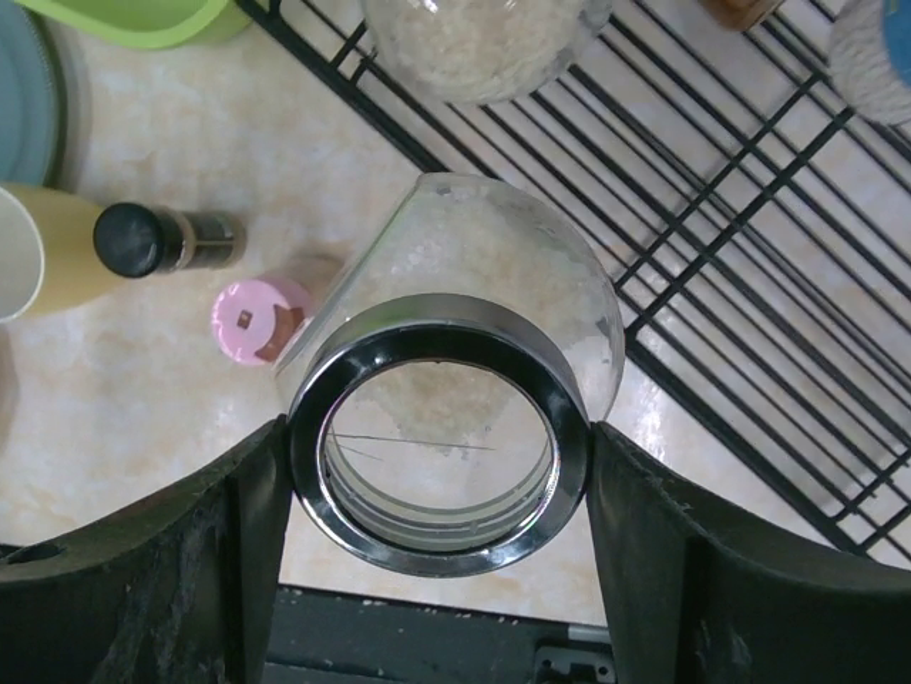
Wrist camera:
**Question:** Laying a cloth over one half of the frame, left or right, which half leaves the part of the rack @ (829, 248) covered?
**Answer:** right

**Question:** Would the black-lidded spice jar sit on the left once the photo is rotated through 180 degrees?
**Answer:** no

